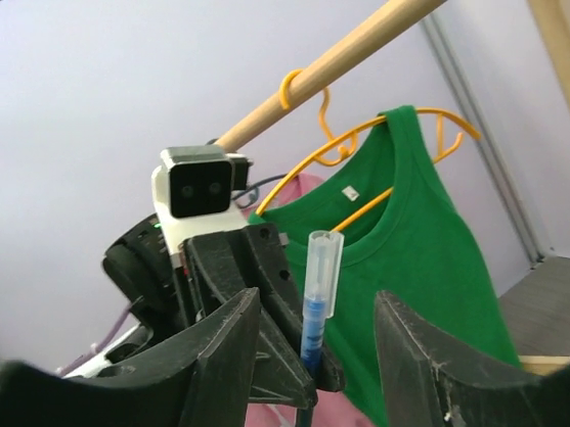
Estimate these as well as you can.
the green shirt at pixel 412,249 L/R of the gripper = right
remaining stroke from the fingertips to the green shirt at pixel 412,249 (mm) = 243
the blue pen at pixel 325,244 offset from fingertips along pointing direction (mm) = 23
